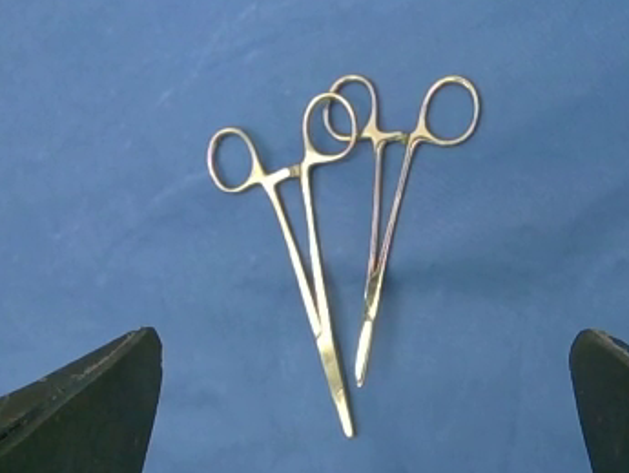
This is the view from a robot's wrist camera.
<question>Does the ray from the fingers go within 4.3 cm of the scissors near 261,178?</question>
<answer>No</answer>
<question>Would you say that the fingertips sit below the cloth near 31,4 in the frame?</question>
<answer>Yes</answer>
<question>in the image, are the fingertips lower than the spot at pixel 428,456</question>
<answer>No</answer>
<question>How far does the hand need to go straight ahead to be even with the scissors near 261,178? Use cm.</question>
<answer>~14.1 cm</answer>
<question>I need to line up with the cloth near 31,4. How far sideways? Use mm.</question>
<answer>Left: 165 mm</answer>
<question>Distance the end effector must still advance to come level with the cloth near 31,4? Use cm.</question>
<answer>~23.7 cm</answer>
